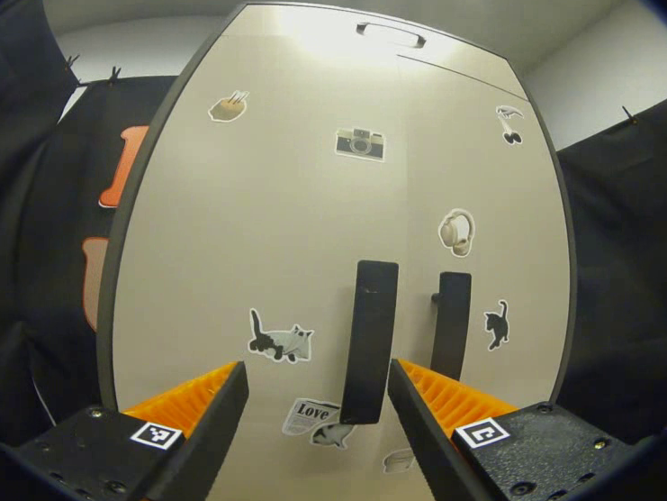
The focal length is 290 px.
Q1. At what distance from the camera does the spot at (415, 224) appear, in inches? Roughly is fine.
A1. roughly 10 inches

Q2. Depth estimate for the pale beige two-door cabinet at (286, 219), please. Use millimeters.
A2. roughly 240 millimeters

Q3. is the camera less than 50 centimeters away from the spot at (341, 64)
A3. yes

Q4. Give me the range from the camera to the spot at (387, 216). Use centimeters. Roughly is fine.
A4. roughly 26 centimeters

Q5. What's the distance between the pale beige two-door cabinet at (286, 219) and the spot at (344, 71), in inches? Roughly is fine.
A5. roughly 9 inches

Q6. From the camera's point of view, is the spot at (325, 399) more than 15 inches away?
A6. no

